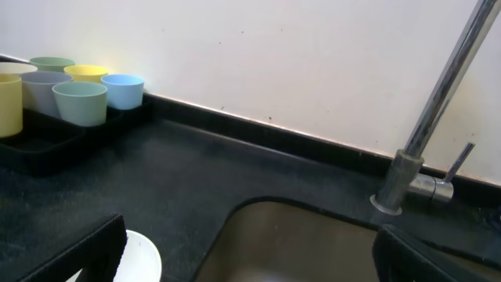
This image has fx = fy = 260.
Because of the green cup at <77, 100>, which side of the frame is the risky lane, right or left?
left
Which answer, right or left, is the mistaken side of the gripper where the green cup at <77, 100> sits in the camera view?
right
Which side of the image has the faucet at <405, 181> in it, right or left?
right
